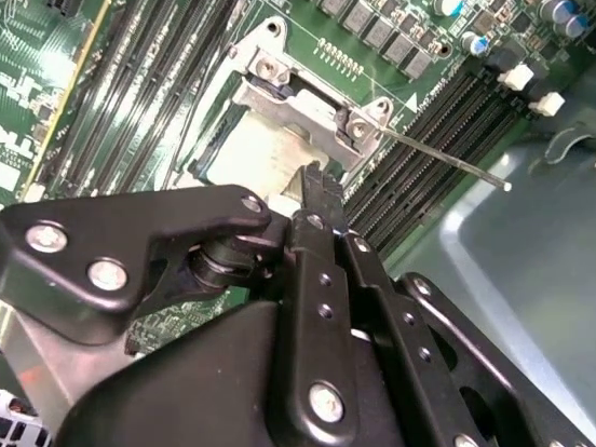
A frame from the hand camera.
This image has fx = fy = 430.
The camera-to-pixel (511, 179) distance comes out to 19.9 cm.
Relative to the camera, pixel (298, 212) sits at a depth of 12.8 cm.
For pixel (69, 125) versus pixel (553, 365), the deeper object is pixel (69, 125).
